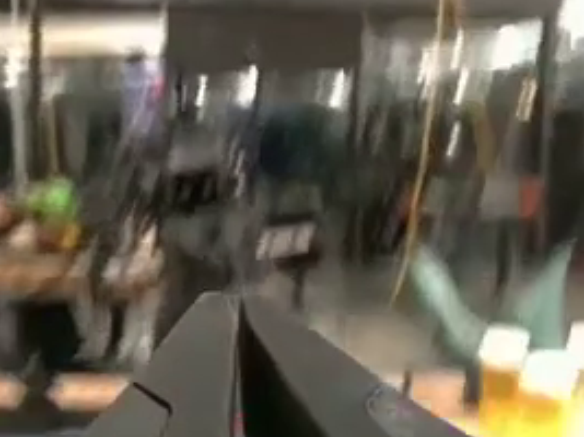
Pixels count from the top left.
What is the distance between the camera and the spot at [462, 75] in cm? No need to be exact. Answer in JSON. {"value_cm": 405}
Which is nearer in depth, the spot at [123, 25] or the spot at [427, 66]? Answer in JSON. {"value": "spot at [123, 25]"}
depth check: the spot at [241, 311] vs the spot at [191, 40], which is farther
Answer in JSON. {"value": "spot at [191, 40]"}
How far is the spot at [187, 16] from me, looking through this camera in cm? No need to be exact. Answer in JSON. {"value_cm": 347}
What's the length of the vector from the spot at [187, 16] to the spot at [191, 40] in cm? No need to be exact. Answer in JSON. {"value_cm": 12}
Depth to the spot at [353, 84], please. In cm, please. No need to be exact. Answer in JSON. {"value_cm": 382}
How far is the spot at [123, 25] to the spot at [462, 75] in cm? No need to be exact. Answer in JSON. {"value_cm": 186}
